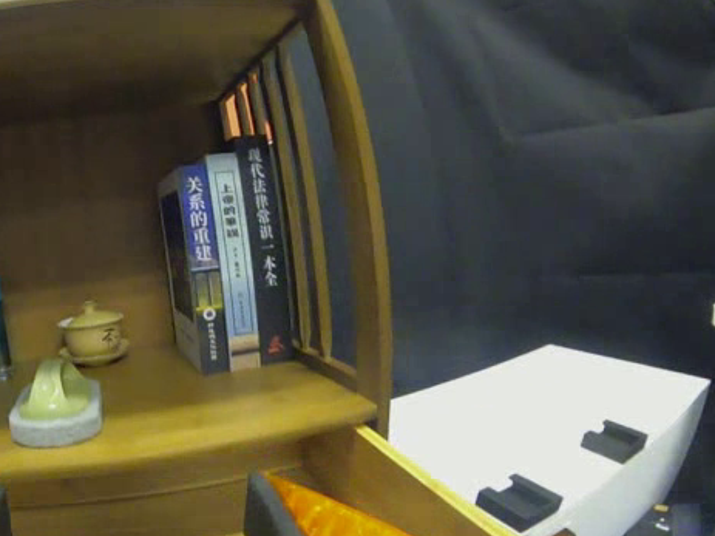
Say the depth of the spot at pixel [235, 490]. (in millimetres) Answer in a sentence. The spot at pixel [235, 490] appears at a camera distance of 465 millimetres.
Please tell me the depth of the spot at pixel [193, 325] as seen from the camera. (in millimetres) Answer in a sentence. The spot at pixel [193, 325] appears at a camera distance of 538 millimetres.
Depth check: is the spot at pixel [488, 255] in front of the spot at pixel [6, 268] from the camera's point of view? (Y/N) N.
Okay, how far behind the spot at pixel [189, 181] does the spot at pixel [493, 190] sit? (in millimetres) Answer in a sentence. The spot at pixel [493, 190] is farther from the camera than the spot at pixel [189, 181] by 885 millimetres.
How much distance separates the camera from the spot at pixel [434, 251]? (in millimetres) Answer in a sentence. The spot at pixel [434, 251] is at a depth of 1309 millimetres.
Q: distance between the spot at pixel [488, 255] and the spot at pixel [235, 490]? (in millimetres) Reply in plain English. Straight-line distance, the spot at pixel [488, 255] to the spot at pixel [235, 490]: 1070 millimetres.
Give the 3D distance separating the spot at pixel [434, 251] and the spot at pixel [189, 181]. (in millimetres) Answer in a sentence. Taking depth into account, the spot at pixel [434, 251] and the spot at pixel [189, 181] are 888 millimetres apart.
